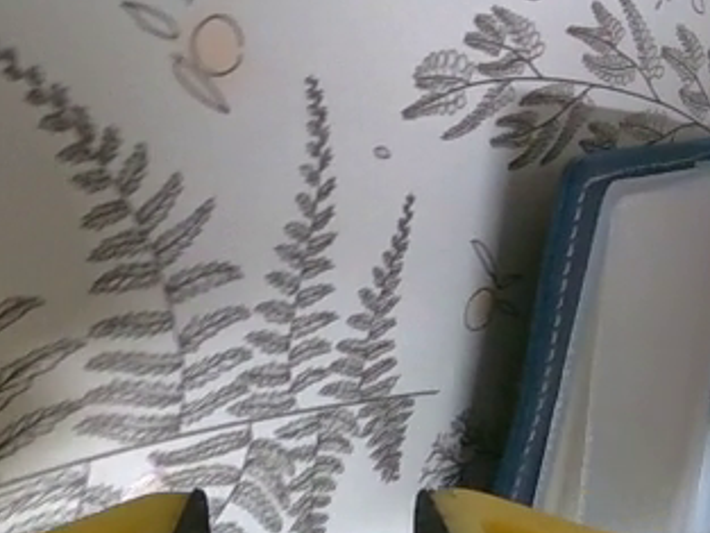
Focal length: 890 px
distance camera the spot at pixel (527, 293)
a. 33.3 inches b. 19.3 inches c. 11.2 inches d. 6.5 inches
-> d.
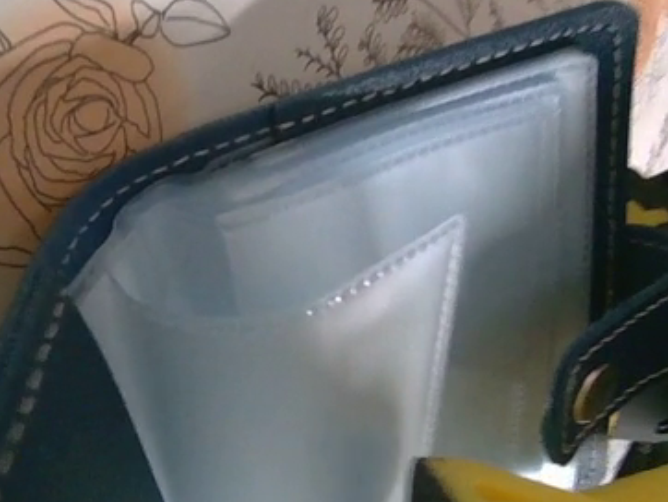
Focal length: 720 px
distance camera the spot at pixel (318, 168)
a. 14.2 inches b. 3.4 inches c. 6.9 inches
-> b.
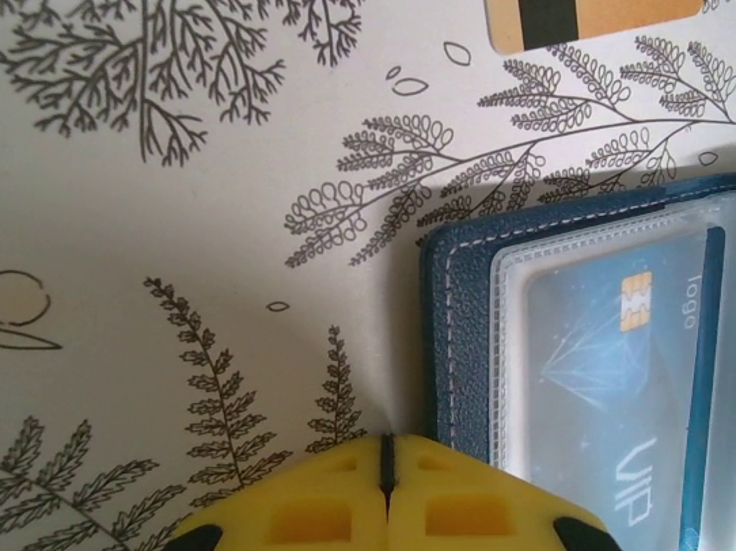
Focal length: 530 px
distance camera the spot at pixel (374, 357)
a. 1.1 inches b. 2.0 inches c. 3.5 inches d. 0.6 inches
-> c.
